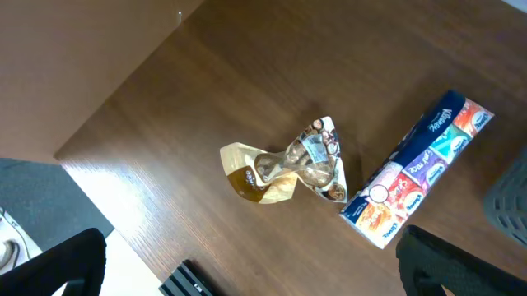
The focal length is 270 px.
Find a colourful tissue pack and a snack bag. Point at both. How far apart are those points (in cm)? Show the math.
Colourful tissue pack: at (377, 210), depth ≈ 39.3 cm
Snack bag: at (264, 173), depth ≈ 43.7 cm
Gap across the image ≈ 17.4 cm
Depth gap = 43.7 - 39.3 = 4.4 cm
Distance = sqrt(gap across the image^2 + depth gap^2) = sqrt(17.4^2 + 4.4^2) = 17.9 cm
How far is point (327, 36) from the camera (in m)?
0.526
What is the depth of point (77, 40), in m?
0.432
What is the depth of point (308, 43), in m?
0.529
